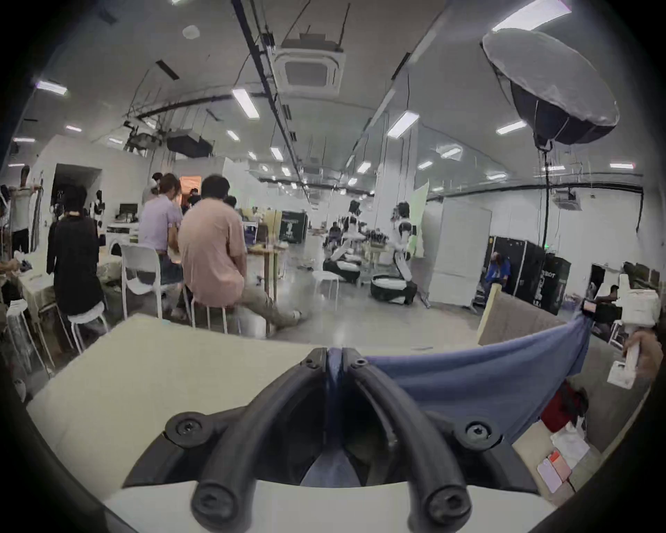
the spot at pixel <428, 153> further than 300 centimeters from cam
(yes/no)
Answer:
Yes
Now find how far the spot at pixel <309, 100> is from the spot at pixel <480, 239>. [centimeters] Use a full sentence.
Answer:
The vector from the spot at pixel <480, 239> to the spot at pixel <309, 100> has a length of 573.9 centimeters.
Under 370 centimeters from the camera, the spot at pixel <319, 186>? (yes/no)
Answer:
No
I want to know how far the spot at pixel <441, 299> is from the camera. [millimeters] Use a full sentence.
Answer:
The spot at pixel <441, 299> appears at a camera distance of 2914 millimeters.
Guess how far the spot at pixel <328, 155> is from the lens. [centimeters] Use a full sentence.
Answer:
The camera is separated from the spot at pixel <328, 155> by 714.7 centimeters.
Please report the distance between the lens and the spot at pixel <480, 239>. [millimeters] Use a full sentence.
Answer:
The camera sees the spot at pixel <480, 239> at a depth of 2647 millimeters.
